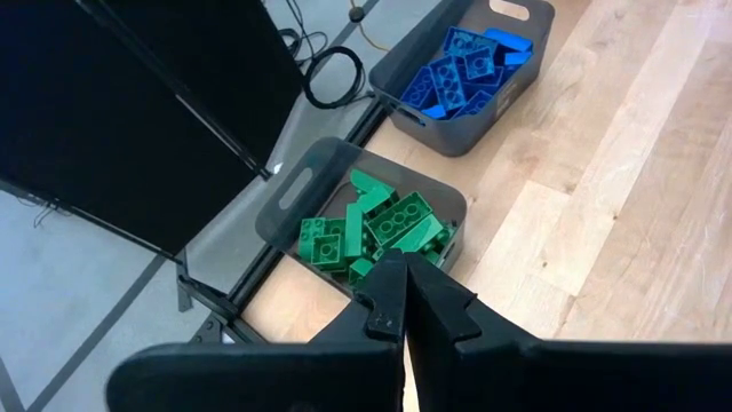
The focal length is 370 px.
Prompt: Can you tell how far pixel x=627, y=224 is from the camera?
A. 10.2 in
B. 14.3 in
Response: B

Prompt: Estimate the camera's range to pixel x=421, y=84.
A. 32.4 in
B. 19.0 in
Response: B

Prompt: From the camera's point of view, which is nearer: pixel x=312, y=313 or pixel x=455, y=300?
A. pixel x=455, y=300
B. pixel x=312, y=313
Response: A

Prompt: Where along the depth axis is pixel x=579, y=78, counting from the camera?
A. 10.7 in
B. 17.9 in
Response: B

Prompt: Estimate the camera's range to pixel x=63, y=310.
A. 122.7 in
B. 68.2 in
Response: B

